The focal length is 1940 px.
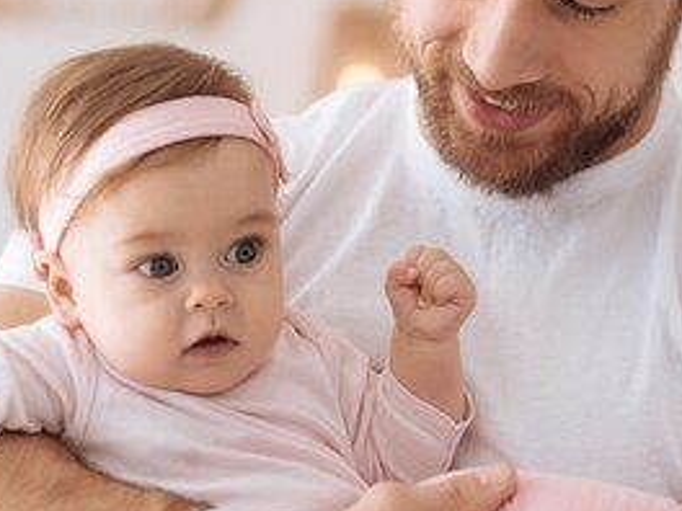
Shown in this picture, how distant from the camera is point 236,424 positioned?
180 centimetres

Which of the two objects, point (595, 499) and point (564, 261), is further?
point (564, 261)

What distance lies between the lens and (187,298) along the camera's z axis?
1.75 m

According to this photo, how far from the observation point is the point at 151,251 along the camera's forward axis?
1.76 meters

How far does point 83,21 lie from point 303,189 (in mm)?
1497

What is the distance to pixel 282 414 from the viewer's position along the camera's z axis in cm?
181

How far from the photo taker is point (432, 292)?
6.16ft

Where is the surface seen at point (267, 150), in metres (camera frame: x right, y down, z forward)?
(-0.07, -0.10, 1.85)

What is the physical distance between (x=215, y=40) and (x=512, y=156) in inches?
64.0

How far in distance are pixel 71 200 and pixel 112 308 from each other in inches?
4.4

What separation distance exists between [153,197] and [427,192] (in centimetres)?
45

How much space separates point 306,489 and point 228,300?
19 centimetres

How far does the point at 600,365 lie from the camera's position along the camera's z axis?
77.2 inches

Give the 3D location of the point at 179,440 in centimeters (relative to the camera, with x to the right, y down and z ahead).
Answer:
(-15, 17, 179)

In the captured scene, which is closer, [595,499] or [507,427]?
[595,499]

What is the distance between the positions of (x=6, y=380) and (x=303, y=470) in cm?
29

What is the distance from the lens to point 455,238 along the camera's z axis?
82.1 inches

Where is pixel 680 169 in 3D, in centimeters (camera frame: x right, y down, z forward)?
(36, -9, 208)

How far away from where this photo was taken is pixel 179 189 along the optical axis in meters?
1.76

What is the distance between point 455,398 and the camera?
1.91m
